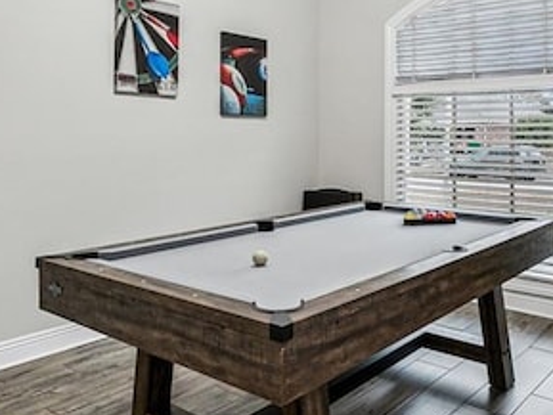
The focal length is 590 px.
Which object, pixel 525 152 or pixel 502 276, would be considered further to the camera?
pixel 525 152

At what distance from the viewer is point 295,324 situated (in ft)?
4.48

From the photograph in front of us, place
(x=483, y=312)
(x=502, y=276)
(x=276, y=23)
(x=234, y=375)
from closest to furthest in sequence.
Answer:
(x=234, y=375)
(x=502, y=276)
(x=483, y=312)
(x=276, y=23)

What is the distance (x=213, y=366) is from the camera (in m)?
1.49

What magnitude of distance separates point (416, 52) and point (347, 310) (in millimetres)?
3239

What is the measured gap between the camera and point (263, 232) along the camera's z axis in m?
2.74

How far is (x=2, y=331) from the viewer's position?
3.18 metres

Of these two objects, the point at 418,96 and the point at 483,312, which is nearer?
the point at 483,312

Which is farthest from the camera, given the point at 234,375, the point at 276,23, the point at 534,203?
the point at 276,23

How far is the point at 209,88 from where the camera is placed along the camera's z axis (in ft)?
13.3

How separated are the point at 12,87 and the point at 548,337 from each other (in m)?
3.25

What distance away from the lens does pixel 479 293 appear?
6.95 ft

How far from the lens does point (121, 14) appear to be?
11.4 ft

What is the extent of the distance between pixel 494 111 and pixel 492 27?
58 cm

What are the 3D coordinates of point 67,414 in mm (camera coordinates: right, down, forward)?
(-877, 862, 2666)

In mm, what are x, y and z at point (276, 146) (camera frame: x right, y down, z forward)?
(7, -488, 4579)

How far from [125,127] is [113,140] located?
112 mm

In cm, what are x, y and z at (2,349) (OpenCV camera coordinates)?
(-138, 70, 317)

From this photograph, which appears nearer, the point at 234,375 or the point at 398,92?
the point at 234,375

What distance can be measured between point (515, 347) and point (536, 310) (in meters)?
0.67

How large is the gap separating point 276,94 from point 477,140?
5.09ft

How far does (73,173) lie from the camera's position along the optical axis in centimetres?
336

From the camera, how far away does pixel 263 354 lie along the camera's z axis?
1.37 m
